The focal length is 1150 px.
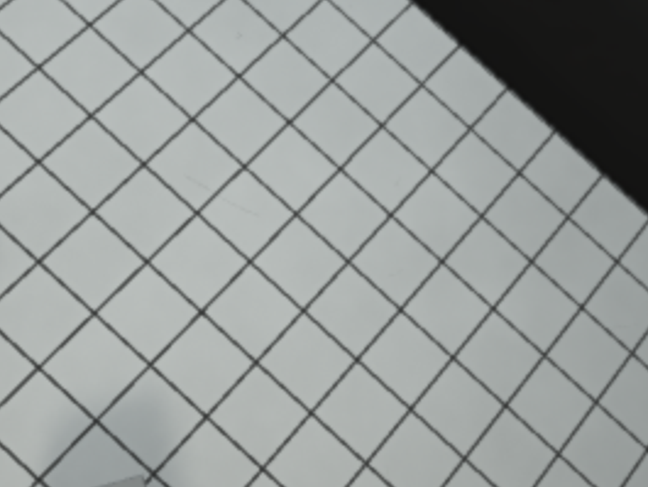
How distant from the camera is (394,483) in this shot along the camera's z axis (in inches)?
18.31

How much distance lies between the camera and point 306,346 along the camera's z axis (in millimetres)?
474

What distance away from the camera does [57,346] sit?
17.66 inches

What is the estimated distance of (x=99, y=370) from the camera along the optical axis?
1.475 feet

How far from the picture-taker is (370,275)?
0.491 meters
